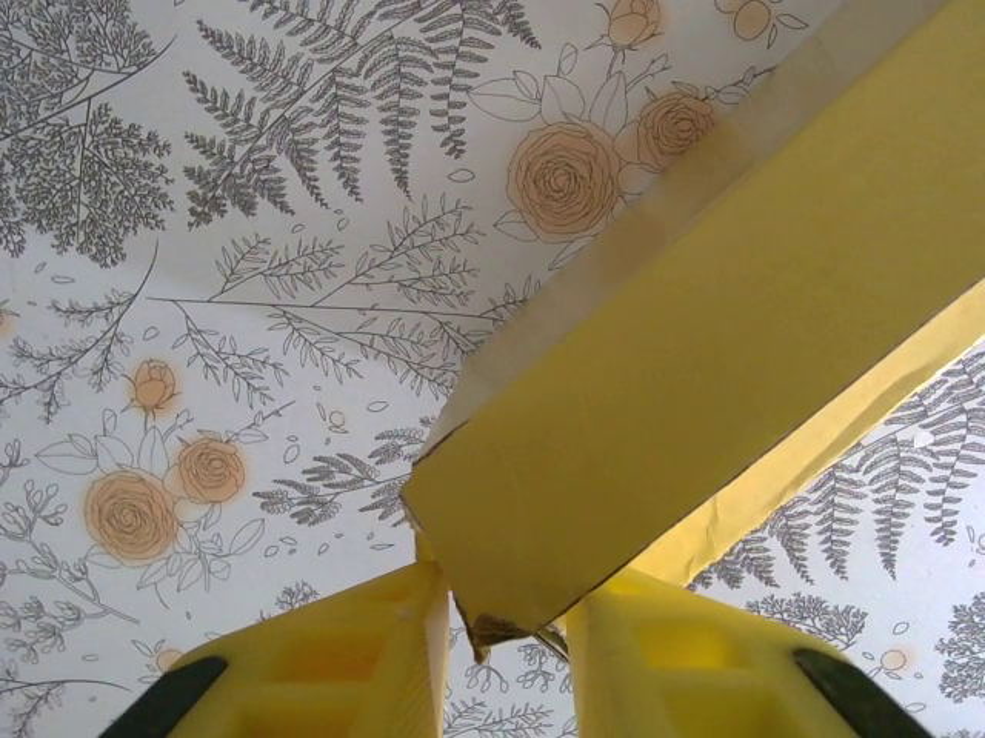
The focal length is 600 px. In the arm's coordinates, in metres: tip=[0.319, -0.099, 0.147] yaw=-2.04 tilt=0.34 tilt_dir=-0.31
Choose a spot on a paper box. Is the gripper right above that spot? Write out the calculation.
Paper box: at (693, 354)
Where the gripper would land: (509, 589)
Error right in the picture ~ 0.024 m
Error up in the picture ~ 0.038 m
Picture right, in the arm's axes = (cos(yaw), sin(yaw)) = (cos(-2.04), sin(-2.04)) = (-0.452, -0.892)
Picture up, in the arm's axes = (-sin(yaw), cos(yaw)) = (0.892, -0.452)
Move = error right * picture right + error up * picture up = 0.024 * (-0.452, -0.892) + 0.038 * (0.892, -0.452) = (0.023, -0.039) m
Target = tip + move = (0.319, -0.099) + (0.023, -0.039) = (0.342, -0.138) m
Distance to move = sqrt(0.023**2 + (-0.039)**2) = 0.045 m
Lined up (within 0.02 m)? 0.045 >= 0.02, so no
